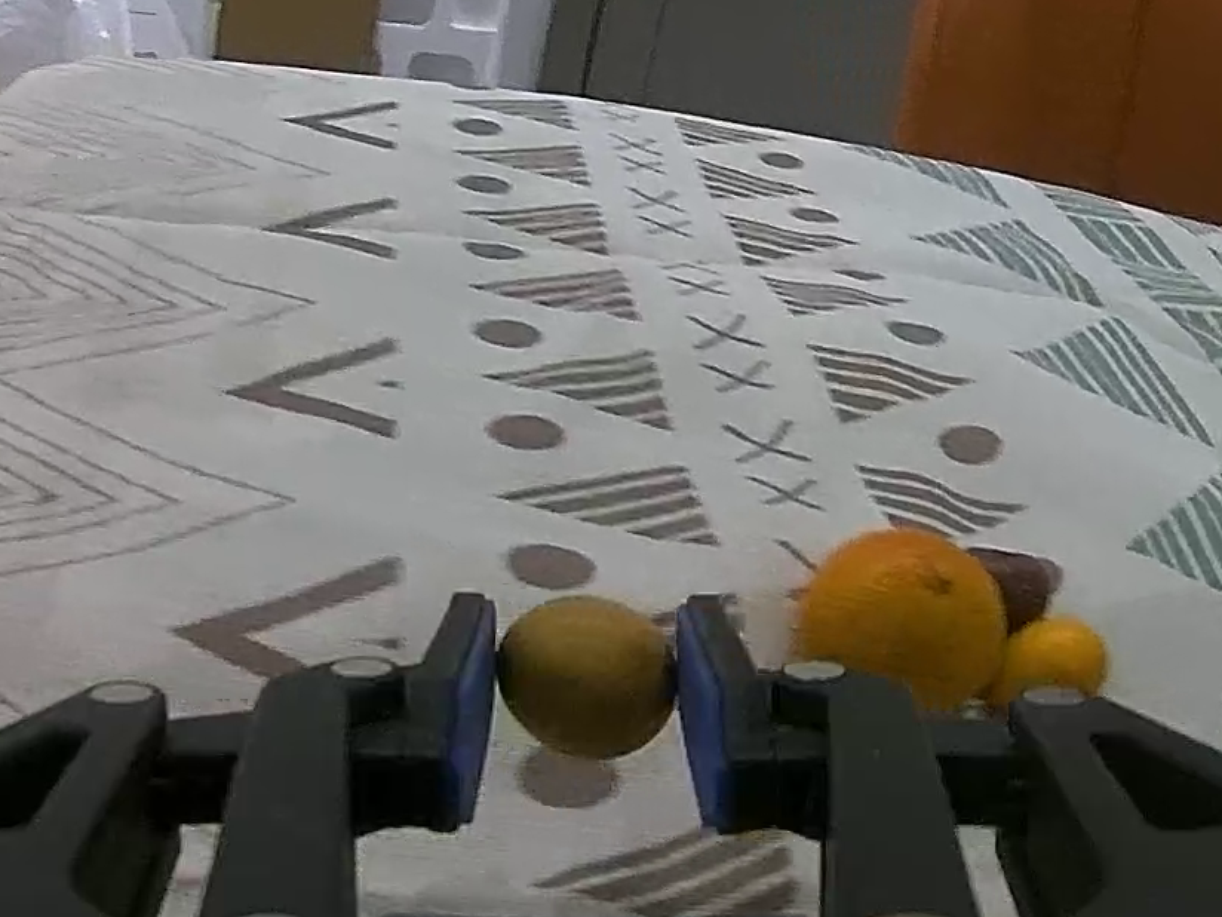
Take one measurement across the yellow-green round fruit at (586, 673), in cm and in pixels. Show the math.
Physical size ≈ 2.1 cm
Opposite edges: (586, 595), (586, 758)
Size in the image = 758 − 595 = 163 px
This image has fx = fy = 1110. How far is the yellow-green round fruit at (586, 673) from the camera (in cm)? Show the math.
Distance = focal length × physical size ÷ size in the image = 1110 × 2.1 ÷ 163 = 14.3 cm
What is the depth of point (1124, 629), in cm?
25.0
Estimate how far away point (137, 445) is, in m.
0.242
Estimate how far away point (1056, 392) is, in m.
0.329
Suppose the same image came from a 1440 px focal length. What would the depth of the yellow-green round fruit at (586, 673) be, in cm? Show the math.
Distance = focal length × physical size ÷ size in the image = 1440 × 2.1 ÷ 163 = 18.6 cm
